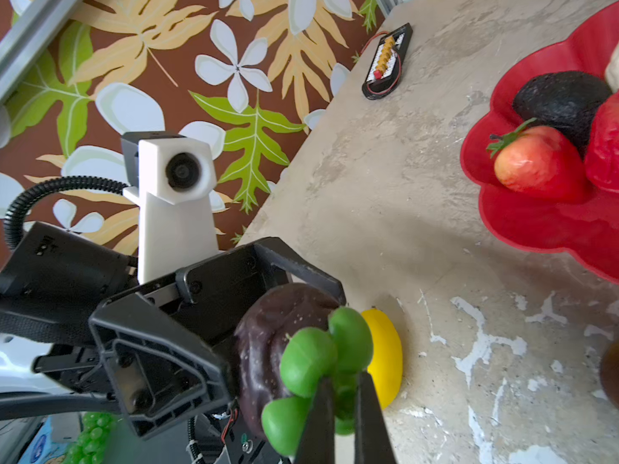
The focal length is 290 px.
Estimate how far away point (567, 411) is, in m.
0.204
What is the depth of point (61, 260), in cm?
18.8
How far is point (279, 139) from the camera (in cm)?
66.0
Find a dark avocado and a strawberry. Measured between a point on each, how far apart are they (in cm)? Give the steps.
Dark avocado: pixel (561, 98), depth ≈ 24.8 cm
Strawberry: pixel (538, 164), depth ≈ 23.6 cm
Gap across the image ≈ 6.2 cm
Depth gap = 24.8 − 23.6 = 1.2 cm
Distance = √(gap across the image² + depth gap²) = √(6.2² + 1.2²) = 6.3 cm
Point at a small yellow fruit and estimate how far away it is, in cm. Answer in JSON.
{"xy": [385, 370], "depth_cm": 25.3}
